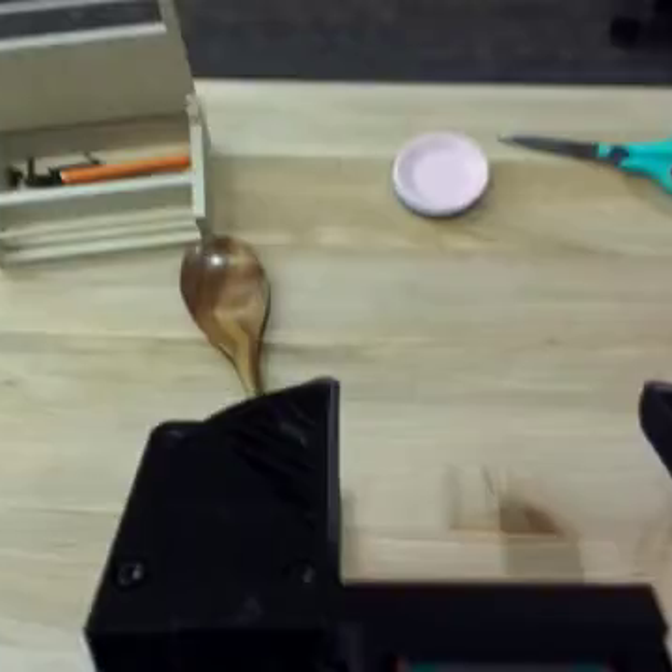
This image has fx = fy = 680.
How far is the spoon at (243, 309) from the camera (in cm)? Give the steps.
True size ≈ 5.9 cm
Edges: (205, 331), (270, 294)
Apparent size = √((270 - 205)² + (331 - 294)²) = 75 px
Depth = focal length × true size / apparent size = 680 × 5.9 / 75 = 53.5 cm
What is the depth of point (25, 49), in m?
0.514
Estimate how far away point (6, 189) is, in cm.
58.1
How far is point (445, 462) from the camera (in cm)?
49.4
